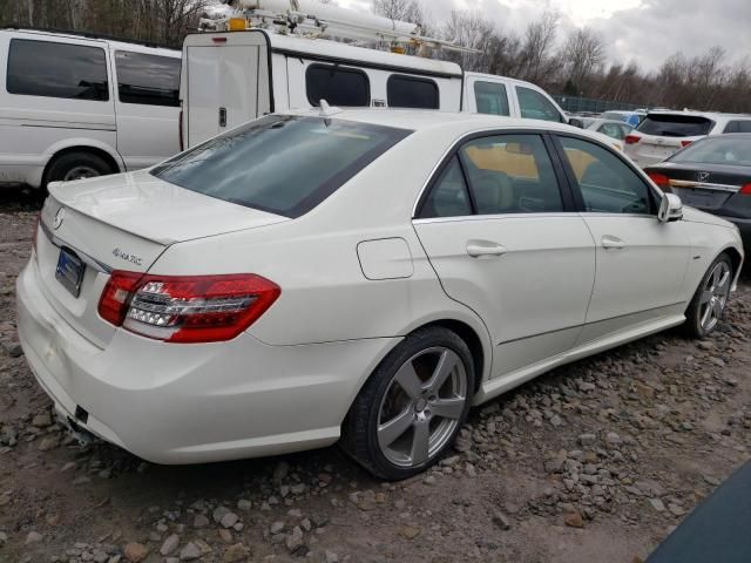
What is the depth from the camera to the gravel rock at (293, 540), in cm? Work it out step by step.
Edges: (294, 526), (294, 551)
True size across the line of sight: about 9.3 cm
Size in the image = 551 - 526 = 25 px
Focal length: about 650 px
Distance = focal length * true size / size in the image = 650 * 9.3 / 25 = 241.8 cm
